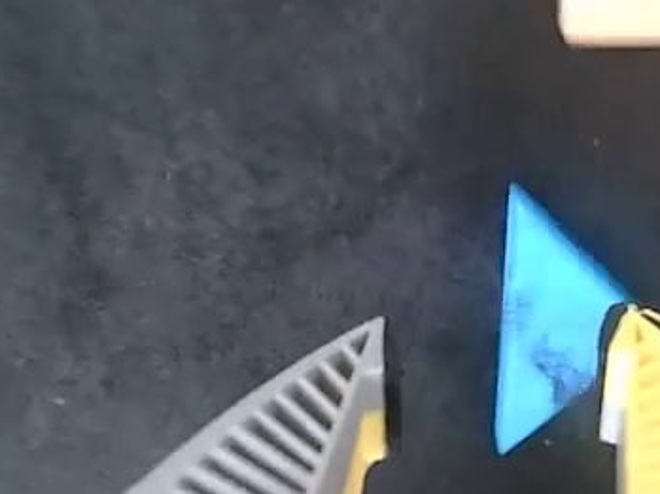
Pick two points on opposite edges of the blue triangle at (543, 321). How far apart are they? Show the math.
Real size: about 1.8 cm
Opposite edges: (500, 319), (604, 325)
Size in pixels = sqrt((604 - 500)^2 + (325 - 319)^2) = 104 px
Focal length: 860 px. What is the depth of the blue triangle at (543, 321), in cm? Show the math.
Distance from the camera = focal length * real size / size in pixels = 860 * 1.8 / 104 = 14.9 cm
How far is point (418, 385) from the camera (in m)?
0.158
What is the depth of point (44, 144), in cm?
14.0
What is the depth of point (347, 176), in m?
0.142
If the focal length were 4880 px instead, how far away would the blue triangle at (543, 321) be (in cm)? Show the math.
Distance from the camera = focal length * real size / size in pixels = 4880 * 1.8 / 104 = 84.5 cm
